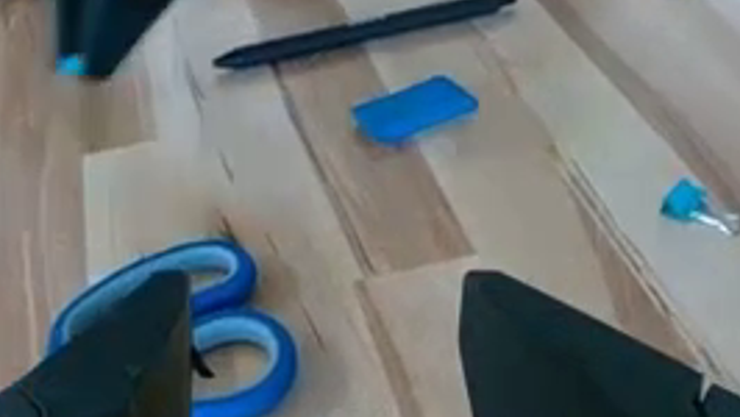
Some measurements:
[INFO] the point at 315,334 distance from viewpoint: 29 cm
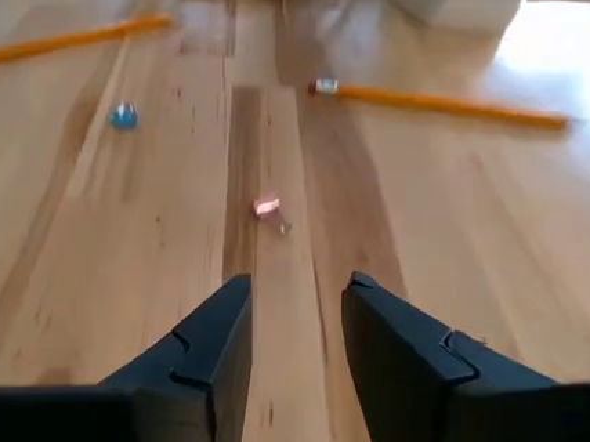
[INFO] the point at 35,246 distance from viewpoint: 21 cm
